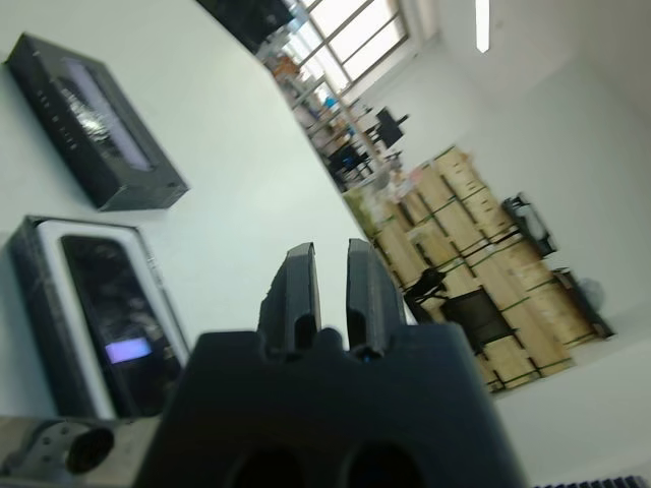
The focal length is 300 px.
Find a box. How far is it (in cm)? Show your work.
Location: (86, 116)
Endpoints: (32, 36), (149, 208)
Size in pixels = sqrt((149 - 32)^2 + (208 - 36)^2) = 208 px
True size: about 11.8 cm
Distance from the camera = focal length * true size / size in pixels = 300 * 11.8 / 208 = 17.0 cm
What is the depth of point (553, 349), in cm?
226.0
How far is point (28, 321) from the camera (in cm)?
11.6
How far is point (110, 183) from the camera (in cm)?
16.5
